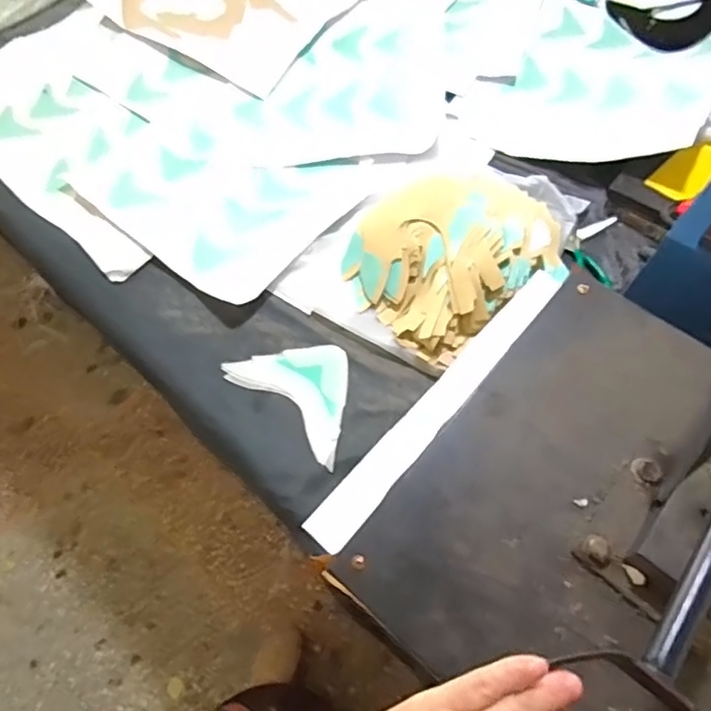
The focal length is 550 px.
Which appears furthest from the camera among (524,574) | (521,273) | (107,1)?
(107,1)

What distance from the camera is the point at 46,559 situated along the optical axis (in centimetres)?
137.0

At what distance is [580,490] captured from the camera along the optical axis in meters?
0.494

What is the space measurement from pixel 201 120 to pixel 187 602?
1081mm

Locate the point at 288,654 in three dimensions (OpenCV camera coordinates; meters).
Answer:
(-0.148, 0.652, 1.237)

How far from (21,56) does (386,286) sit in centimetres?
88.3

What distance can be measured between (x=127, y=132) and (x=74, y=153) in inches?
3.83

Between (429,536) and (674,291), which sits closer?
(429,536)

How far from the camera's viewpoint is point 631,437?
1.694 feet

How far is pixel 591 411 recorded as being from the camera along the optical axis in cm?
52.3

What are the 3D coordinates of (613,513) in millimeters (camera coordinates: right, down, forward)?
(216, 132, 482)

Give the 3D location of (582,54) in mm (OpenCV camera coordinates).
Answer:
(405, -538, 975)

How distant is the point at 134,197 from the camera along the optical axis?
851 millimetres

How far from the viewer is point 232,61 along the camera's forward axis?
1.002m

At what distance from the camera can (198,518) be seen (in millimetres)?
1422

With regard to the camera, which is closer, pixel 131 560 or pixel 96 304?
pixel 96 304

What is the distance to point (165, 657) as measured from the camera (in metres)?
1.288

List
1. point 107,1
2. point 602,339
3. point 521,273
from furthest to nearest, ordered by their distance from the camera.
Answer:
1. point 107,1
2. point 521,273
3. point 602,339

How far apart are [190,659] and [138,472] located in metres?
0.467

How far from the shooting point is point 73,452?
1.502m

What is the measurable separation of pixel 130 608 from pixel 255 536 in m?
0.334

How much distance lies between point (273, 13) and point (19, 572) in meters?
1.421

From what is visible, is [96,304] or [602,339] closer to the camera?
[602,339]
